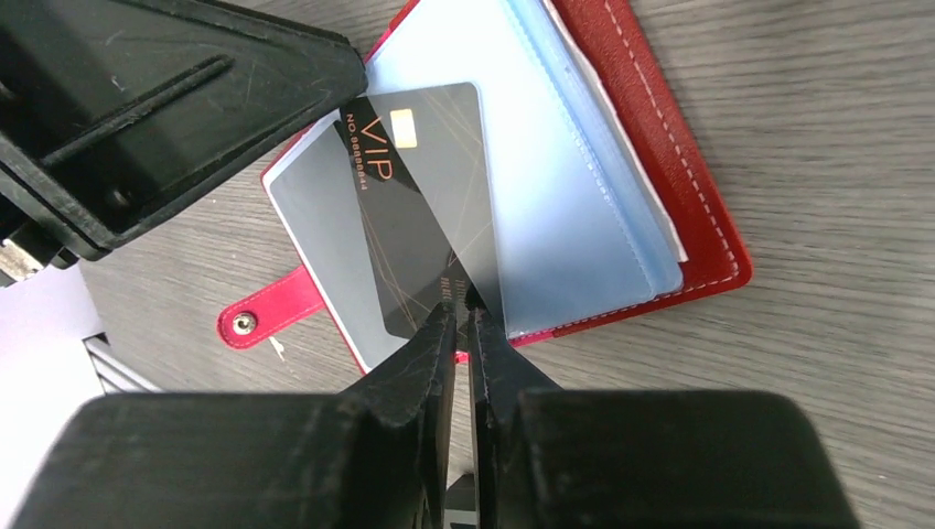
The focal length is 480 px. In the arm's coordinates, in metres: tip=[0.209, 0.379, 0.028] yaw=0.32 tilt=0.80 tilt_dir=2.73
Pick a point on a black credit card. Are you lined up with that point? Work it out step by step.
Black credit card: pixel (410, 132)
Spot straight below the gripper: (487, 303)
Offset right in the image ≈ -0.018 m
Offset up in the image ≈ 0.056 m
Image right, in the arm's axes = (cos(yaw), sin(yaw)) = (cos(0.32), sin(0.32)) = (0.949, 0.315)
Image up, in the arm's axes = (-sin(yaw), cos(yaw)) = (-0.315, 0.949)
Move = offset right × image right + offset up × image up = -0.018 × (0.949, 0.315) + 0.056 × (-0.315, 0.949) = (-0.035, 0.047) m
New position = tip + move = (0.209, 0.379) + (-0.035, 0.047) = (0.174, 0.426) m
Length of the move = √((-0.035)² + 0.047²) = 0.059 m
Lined up (within 0.02 m)? 0.059 ≥ 0.02, so no
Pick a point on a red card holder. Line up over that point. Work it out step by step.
Red card holder: pixel (602, 24)
Spot straight below the gripper: (487, 303)
Offset right in the image ≈ 0.035 m
Offset up in the image ≈ 0.082 m
Image right, in the arm's axes = (cos(yaw), sin(yaw)) = (cos(0.32), sin(0.32)) = (0.949, 0.315)
Image up, in the arm's axes = (-sin(yaw), cos(yaw)) = (-0.315, 0.949)
Move = offset right × image right + offset up × image up = 0.035 × (0.949, 0.315) + 0.082 × (-0.315, 0.949) = (0.007, 0.089) m
New position = tip + move = (0.209, 0.379) + (0.007, 0.089) = (0.216, 0.468) m
Length of the move = √(0.007² + 0.089²) = 0.089 m
Lined up already (within 0.02 m)? 0.089 ≥ 0.02, so no
